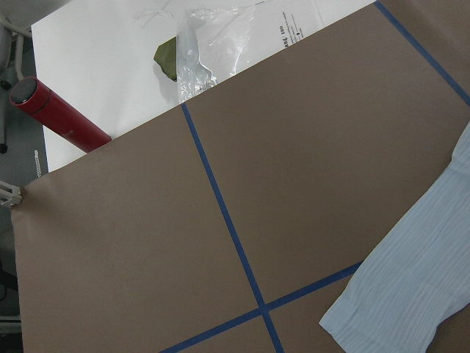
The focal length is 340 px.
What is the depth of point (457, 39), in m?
0.55
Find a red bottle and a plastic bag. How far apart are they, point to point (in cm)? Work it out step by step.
Red bottle: pixel (31, 95), depth ≈ 61.3 cm
Plastic bag: pixel (221, 40), depth ≈ 79.8 cm
Difference across the image ≈ 37.6 cm
Depth difference = 79.8 − 61.3 = 18.5 cm
Distance = √(difference across the image² + depth difference²) = √(37.6² + 18.5²) = 41.9 cm
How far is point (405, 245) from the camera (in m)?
0.45
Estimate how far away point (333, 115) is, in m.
0.56
